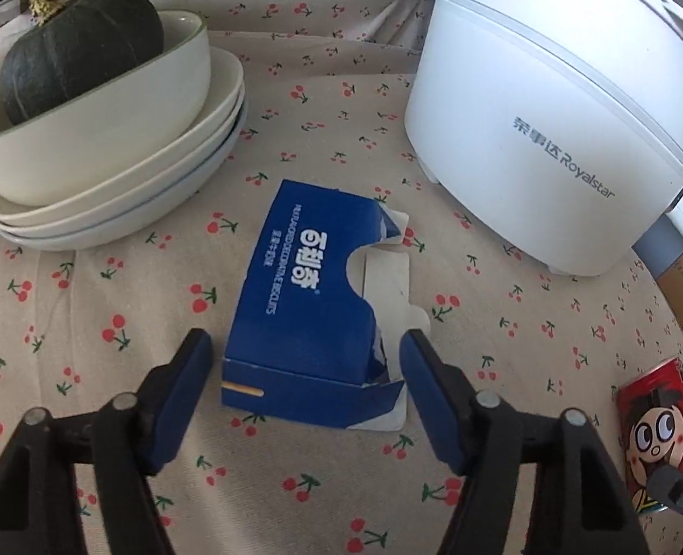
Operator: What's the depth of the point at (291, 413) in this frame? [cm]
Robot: The camera is 10.9 cm from the point at (291, 413).
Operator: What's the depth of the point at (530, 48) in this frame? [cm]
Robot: The camera is 10.4 cm from the point at (530, 48).
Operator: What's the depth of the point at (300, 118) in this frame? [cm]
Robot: The camera is 21.5 cm from the point at (300, 118).
